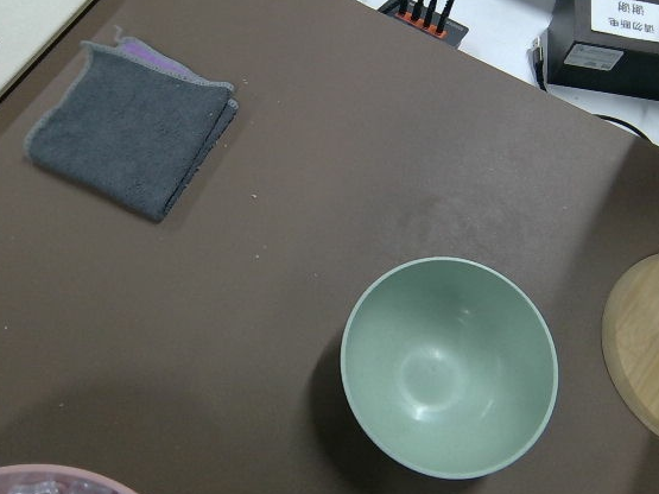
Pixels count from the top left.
Q1. How far does the point at <657, 105> sit from the point at <236, 425>? (Unit: inches)
A1. 21.8

Q2. From where this photo was taken, how far away is the point at <607, 292>? (Unit: inches)
A2. 16.1

Q3. Distance of the point at <266, 17> from the lens? (Unit: inches)
A3. 19.3

Q4. Which is farther away in this picture, the point at <657, 105> or the point at <169, 59>?
A4. point at <657, 105>

Q5. Please tell me the depth of the point at <236, 425> as seen from the camera. (Unit: inches)
A5. 14.6

